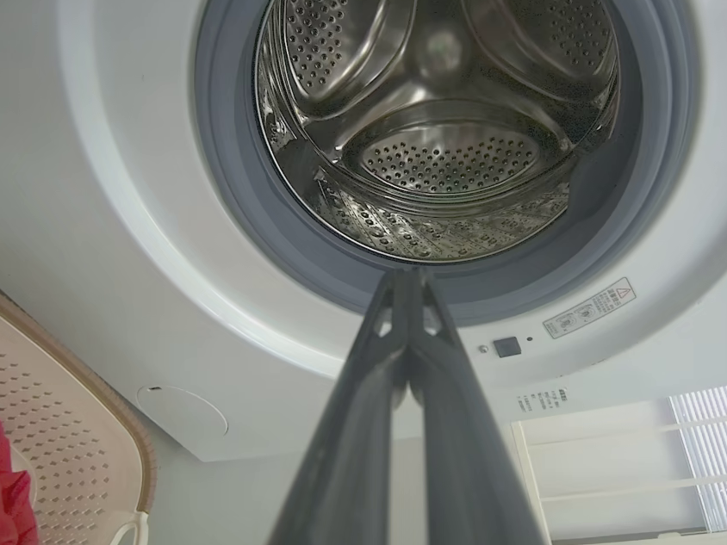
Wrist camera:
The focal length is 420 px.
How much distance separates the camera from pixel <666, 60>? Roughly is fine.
227 millimeters
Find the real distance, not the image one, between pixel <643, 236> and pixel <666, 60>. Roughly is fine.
131 millimeters
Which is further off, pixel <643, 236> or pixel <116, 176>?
Pixel <116, 176>
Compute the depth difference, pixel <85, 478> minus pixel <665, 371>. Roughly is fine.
76 millimeters
